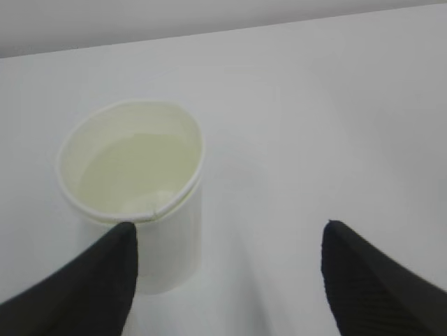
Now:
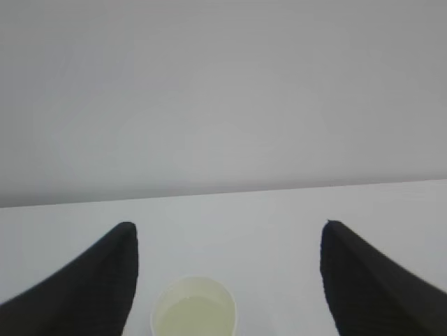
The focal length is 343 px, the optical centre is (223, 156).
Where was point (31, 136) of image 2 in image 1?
out of view
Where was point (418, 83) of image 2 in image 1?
out of view
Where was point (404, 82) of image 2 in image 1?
out of view
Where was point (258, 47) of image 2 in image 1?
out of view
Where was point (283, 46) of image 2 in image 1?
out of view
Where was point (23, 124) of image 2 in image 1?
out of view
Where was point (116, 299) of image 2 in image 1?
on the gripper
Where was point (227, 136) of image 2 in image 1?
out of view
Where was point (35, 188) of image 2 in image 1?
out of view
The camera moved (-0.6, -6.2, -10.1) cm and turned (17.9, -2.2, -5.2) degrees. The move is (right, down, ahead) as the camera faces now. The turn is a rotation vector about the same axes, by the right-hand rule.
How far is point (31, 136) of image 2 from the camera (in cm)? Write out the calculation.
In image 1: out of view, so can't triangulate
Depth by eye ≈ 47.2 cm
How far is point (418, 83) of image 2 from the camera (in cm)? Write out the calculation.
In image 1: out of view, so can't triangulate
Depth by eye ≈ 48.7 cm
